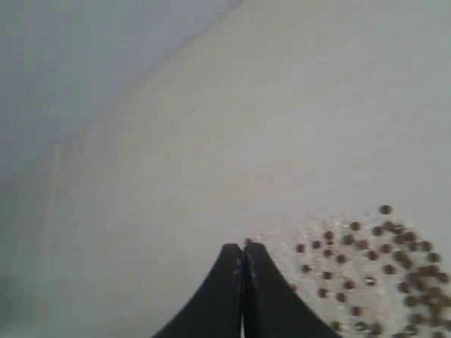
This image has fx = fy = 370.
How much space is there between your fingertips and the beans @ <389, 269> in mm?
about 220 mm
